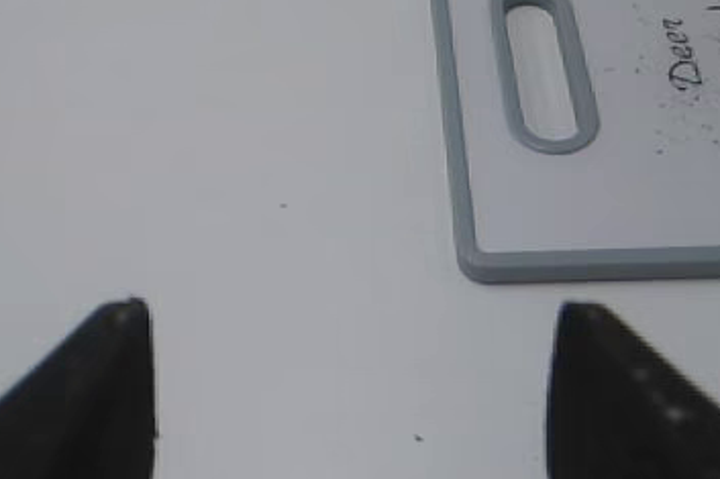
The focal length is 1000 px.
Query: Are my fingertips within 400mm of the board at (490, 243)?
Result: yep
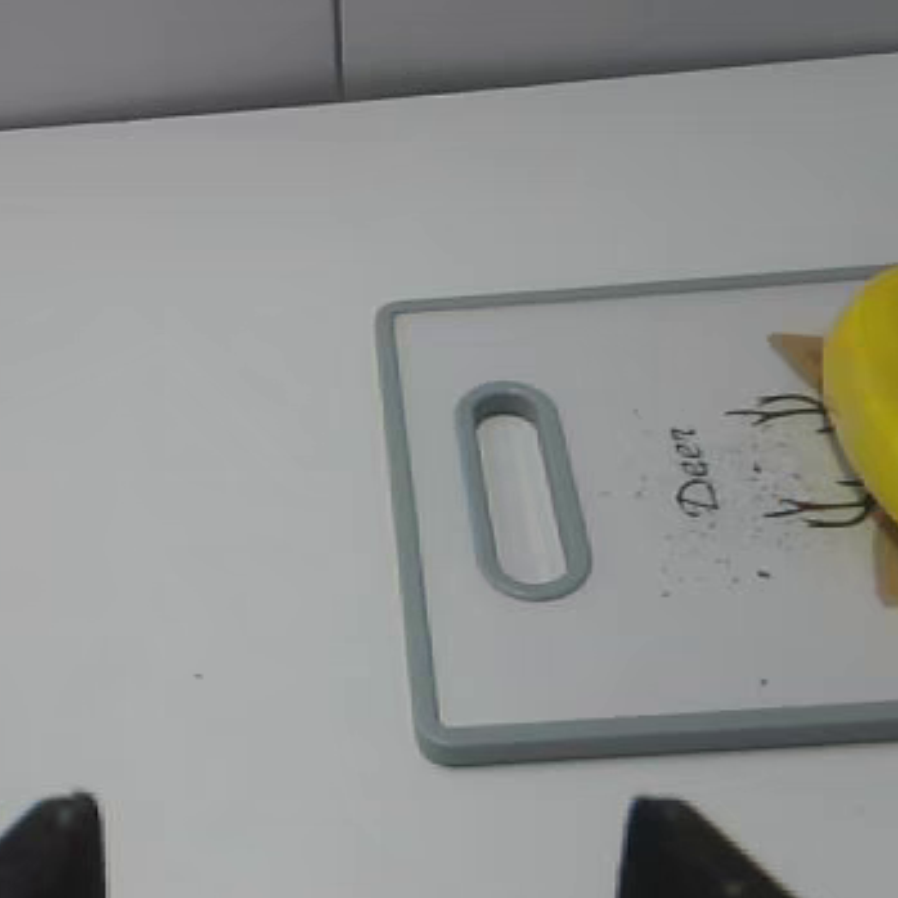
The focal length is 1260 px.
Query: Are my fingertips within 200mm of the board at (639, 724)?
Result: nope
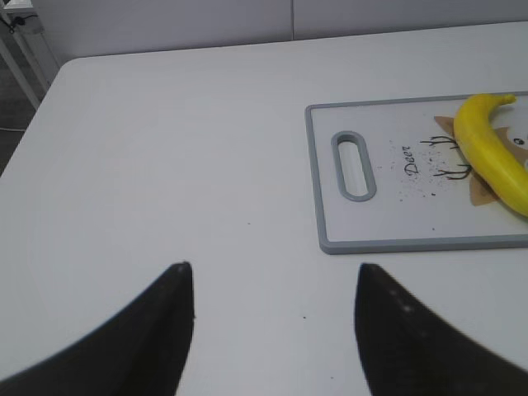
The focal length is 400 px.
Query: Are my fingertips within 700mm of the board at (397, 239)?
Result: yep
